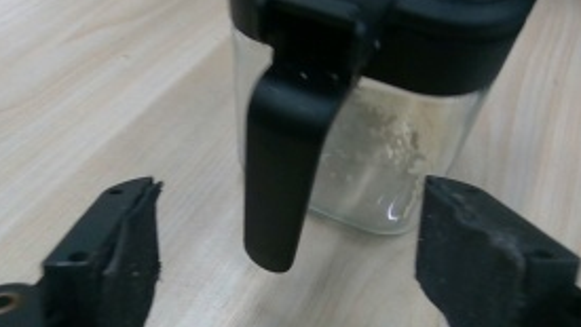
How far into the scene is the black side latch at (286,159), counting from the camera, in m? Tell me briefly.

The camera is 0.103 m from the black side latch at (286,159).

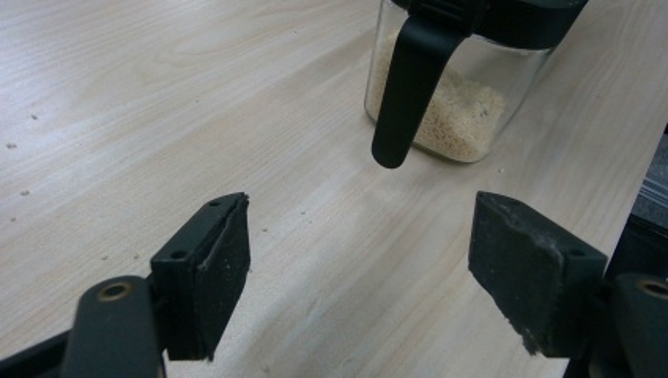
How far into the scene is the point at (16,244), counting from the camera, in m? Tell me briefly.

The camera is 0.135 m from the point at (16,244).

